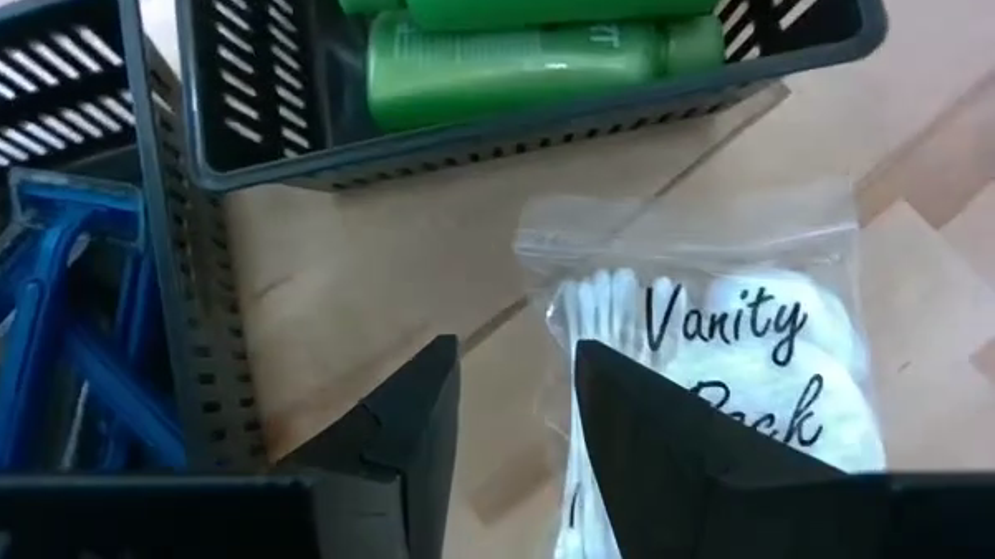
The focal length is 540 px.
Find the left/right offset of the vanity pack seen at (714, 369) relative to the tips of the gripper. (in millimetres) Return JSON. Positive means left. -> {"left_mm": -49}
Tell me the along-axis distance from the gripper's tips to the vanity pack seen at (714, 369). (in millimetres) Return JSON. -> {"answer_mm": 18}
